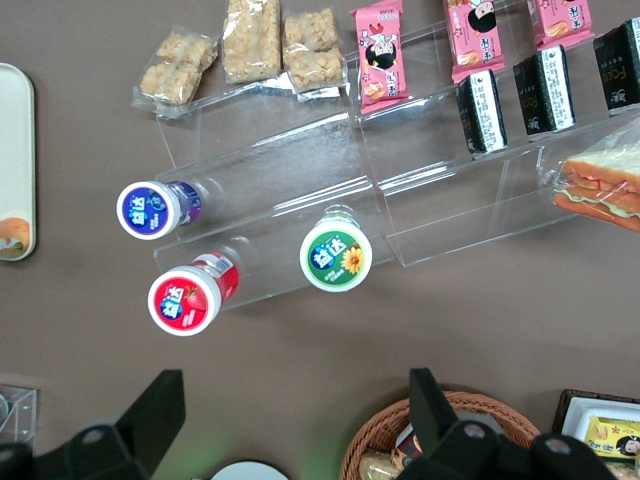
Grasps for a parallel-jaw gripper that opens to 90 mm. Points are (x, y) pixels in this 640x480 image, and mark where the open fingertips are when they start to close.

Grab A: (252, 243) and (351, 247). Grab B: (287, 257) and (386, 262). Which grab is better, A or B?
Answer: B

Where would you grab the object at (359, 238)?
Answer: [[292, 244], [381, 254]]

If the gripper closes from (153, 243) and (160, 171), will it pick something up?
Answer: Yes

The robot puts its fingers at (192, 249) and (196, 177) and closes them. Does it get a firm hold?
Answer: No

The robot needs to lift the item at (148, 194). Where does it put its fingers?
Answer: [[152, 171], [168, 245]]

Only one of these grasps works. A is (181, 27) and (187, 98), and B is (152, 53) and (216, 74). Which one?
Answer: B

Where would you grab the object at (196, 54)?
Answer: [[145, 63], [210, 85]]

